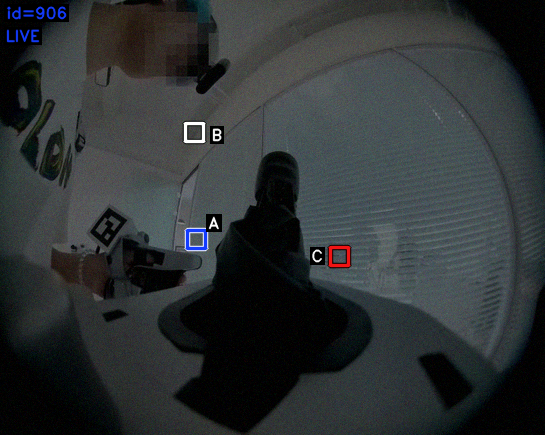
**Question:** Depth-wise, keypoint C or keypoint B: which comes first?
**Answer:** Keypoint C.

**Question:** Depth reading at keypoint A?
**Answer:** 117.8 centimeters.

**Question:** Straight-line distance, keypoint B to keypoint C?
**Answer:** 315.5 centimeters.

